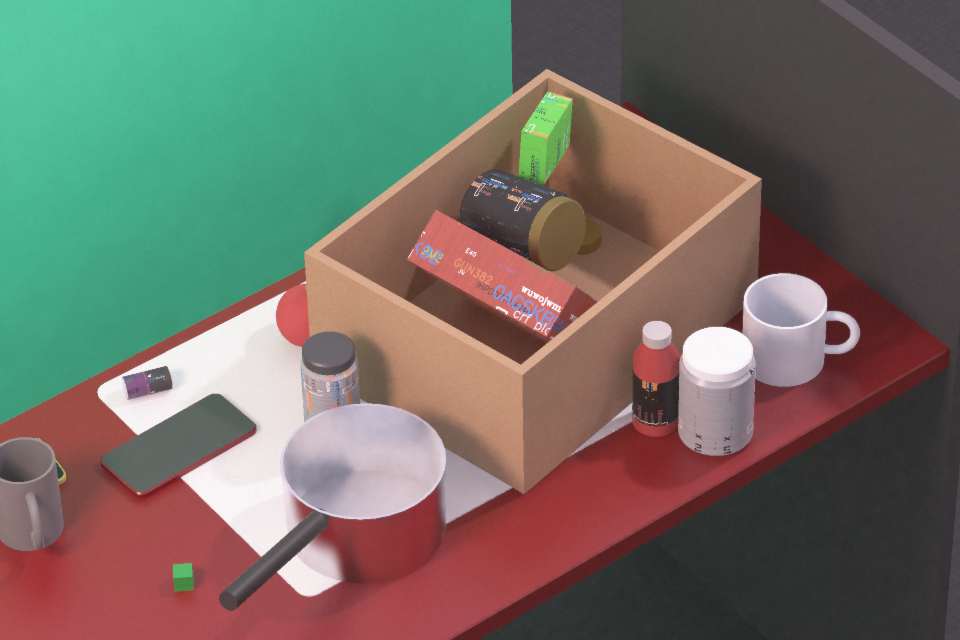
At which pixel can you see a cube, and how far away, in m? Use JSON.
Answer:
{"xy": [183, 577], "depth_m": 4.007}

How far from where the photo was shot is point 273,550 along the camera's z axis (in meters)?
3.904

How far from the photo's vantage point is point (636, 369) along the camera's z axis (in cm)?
412.5

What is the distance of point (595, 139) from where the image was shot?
436.0cm

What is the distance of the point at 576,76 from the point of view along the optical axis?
225.35 inches

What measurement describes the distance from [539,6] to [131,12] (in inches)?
61.84

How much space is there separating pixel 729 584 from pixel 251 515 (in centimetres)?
98.7

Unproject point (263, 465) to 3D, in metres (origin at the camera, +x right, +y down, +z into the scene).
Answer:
(-0.229, 0.154, 4.152)

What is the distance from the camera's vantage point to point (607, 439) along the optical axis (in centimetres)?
417.4

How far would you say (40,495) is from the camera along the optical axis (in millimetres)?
4021

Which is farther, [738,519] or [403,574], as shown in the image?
[738,519]

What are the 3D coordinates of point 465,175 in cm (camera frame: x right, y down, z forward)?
(-1.6, -15.8, 431.1)

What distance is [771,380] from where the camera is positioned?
13.869ft

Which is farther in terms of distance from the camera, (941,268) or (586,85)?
(586,85)

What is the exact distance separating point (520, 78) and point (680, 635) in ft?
3.706

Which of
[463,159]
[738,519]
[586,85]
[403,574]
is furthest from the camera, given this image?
[586,85]

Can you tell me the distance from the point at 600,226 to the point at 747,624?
2.338ft

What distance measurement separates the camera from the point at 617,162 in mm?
4355

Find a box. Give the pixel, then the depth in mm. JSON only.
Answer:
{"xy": [498, 278], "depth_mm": 4149}
